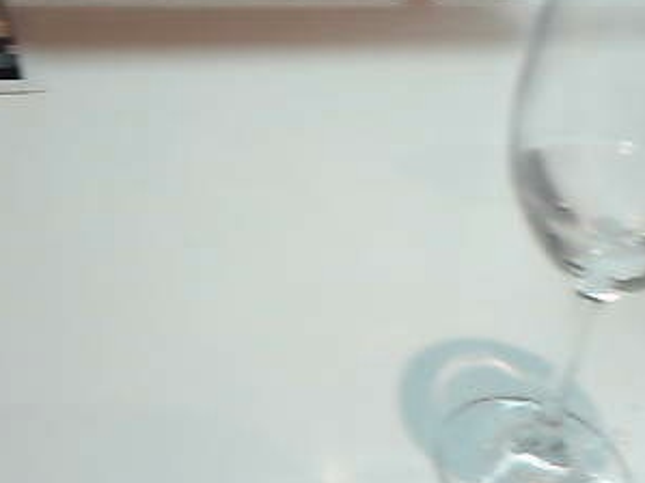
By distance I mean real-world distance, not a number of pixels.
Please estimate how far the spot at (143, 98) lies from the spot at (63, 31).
9.8 cm

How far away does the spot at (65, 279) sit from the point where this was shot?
43.4 cm

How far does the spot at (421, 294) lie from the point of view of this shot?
45.6 cm

